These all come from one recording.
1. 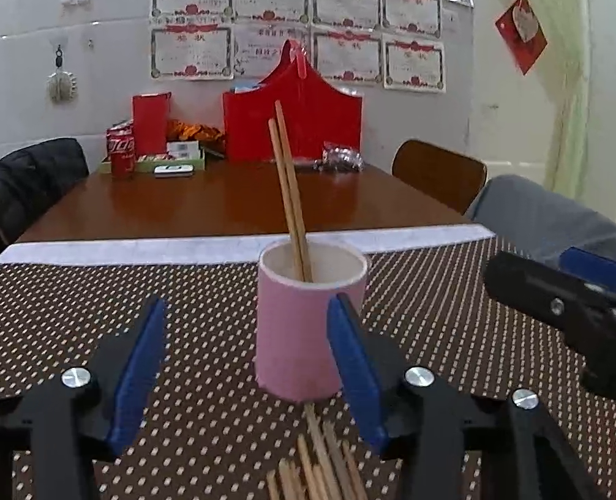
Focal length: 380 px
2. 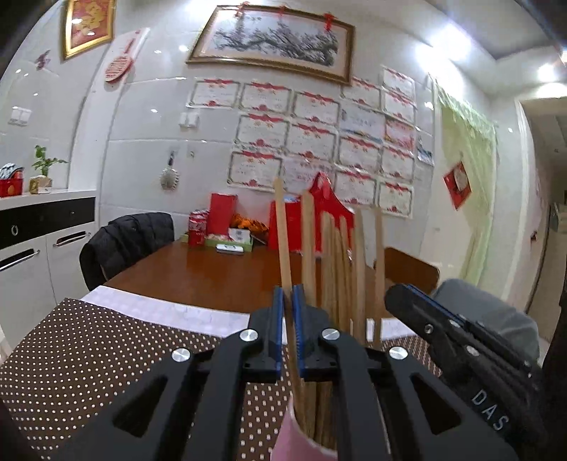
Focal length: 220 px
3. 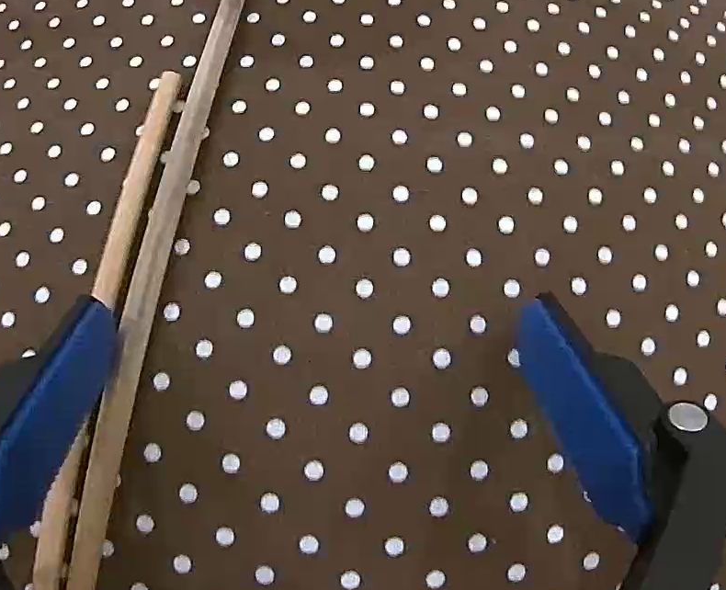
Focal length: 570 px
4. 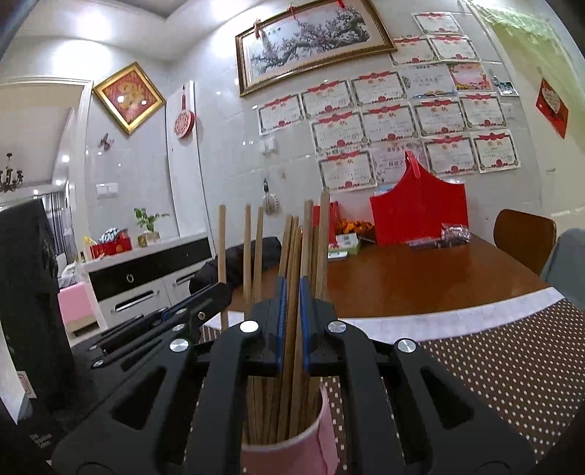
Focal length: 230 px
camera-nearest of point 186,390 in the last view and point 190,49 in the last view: point 186,390 in the last view
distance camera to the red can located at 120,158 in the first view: 833 mm
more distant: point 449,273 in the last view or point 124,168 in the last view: point 124,168 in the last view
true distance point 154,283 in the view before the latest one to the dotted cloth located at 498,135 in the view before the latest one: 92 mm
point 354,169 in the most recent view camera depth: 1058 mm
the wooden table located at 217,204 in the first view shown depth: 697 mm
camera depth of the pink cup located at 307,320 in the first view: 255 mm
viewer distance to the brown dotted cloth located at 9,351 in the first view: 267 mm
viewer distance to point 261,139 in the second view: 1034 mm
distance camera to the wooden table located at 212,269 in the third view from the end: 580 mm
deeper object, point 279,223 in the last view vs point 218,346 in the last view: point 279,223 in the last view
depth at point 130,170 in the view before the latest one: 128 mm
